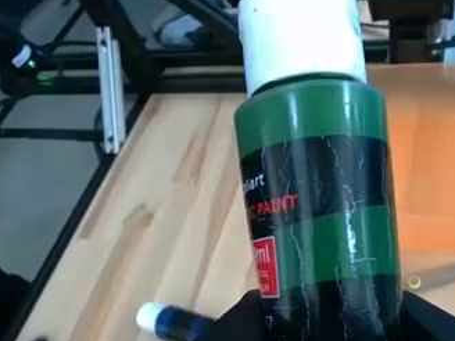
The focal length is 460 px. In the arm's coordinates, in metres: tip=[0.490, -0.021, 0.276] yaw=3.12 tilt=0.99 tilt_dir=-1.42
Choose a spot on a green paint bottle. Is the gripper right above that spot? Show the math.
Green paint bottle: pixel (319, 255)
Where the gripper would land: (339, 314)
Error right in the picture ≈ 0.002 m
Error up in the picture ≈ -0.001 m
Picture right, in the arm's axes = (cos(yaw), sin(yaw)) = (cos(3.12), sin(3.12)) = (-1.000, 0.022)
Picture up, in the arm's axes = (-sin(yaw), cos(yaw)) = (-0.022, -1.000)
Move = error right · picture right + error up · picture up = 0.002 · (-1.000, 0.022) + (-0.001) · (-0.022, -1.000) = (-0.002, 0.001) m
Target = tip + move = (0.490, -0.021) + (-0.002, 0.001) = (0.488, -0.020) m
Distance to move = √((-0.002)² + 0.001²) = 0.002 m
Lined up (within 0.02 m)? 0.002 < 0.02, so yes
